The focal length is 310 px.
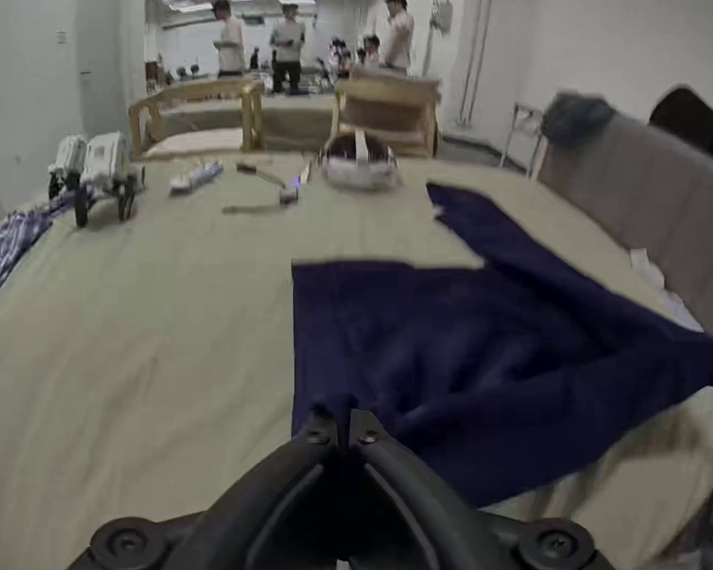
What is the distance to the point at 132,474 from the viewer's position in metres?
0.194

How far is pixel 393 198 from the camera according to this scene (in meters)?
0.690

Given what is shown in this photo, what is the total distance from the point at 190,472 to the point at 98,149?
685 millimetres

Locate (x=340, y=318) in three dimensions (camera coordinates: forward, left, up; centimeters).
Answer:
(36.2, 1.8, -3.9)

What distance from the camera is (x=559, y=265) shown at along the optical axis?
1.635ft

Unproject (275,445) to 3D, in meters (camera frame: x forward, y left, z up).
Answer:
(0.245, 0.071, -0.143)

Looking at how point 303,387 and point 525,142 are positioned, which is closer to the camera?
point 303,387

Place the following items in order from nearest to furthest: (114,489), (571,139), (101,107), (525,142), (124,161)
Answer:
(114,489)
(124,161)
(571,139)
(101,107)
(525,142)

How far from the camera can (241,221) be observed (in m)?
0.544

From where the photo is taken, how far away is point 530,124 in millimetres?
2306

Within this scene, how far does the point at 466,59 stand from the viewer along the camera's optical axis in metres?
2.865

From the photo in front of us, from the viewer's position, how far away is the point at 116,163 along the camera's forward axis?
498 millimetres

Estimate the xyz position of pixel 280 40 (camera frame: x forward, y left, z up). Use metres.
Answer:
(3.225, 0.980, 3.295)

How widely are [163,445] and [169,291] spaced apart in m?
0.226

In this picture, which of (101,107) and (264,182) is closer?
(264,182)

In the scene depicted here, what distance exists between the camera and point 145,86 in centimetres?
252.1

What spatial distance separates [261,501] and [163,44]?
7964 mm

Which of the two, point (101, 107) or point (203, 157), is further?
point (101, 107)

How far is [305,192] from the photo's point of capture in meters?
0.670

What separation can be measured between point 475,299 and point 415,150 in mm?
1356

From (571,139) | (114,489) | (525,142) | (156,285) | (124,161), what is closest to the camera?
(114,489)

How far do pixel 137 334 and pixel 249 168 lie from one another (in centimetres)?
59.7

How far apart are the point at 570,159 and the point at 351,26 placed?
703.7 cm
